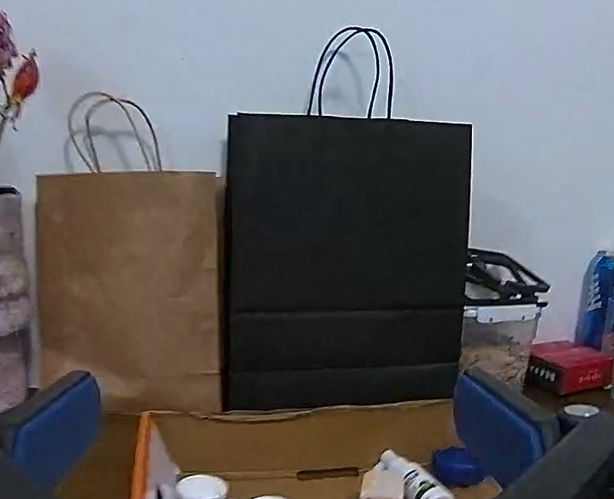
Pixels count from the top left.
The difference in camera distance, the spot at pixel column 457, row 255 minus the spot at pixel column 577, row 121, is -120 mm.
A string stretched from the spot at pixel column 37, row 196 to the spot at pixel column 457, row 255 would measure 464 mm.
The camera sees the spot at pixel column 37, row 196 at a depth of 655 mm.
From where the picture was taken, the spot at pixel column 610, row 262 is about 791 mm away.
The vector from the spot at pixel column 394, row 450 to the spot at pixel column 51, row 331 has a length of 392 mm.
